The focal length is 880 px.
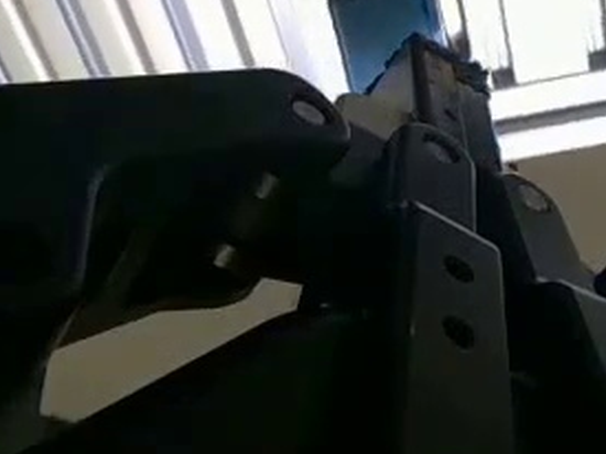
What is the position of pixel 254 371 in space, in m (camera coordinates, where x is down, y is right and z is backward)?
(0.013, -0.004, -0.082)

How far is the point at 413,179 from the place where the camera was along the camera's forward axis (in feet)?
0.351

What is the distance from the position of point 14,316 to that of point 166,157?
0.028 metres

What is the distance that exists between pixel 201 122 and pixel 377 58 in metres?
0.074

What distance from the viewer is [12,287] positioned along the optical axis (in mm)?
73

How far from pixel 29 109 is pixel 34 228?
0.017 m

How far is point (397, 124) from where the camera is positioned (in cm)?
13.0

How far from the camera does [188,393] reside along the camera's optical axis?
3.06 inches

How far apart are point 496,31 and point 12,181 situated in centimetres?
27.8

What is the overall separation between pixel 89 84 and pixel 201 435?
4.2 centimetres

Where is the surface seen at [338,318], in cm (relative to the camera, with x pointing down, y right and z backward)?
(0.9, 0.4, -9.2)

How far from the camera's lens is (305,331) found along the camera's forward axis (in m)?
0.089

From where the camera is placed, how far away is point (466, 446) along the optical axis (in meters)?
0.074

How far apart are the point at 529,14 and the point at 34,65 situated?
0.199m

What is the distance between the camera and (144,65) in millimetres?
354

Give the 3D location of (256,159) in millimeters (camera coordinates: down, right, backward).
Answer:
(-8, -5, -103)

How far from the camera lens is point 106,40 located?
0.348 metres

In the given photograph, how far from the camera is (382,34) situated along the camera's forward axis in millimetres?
163
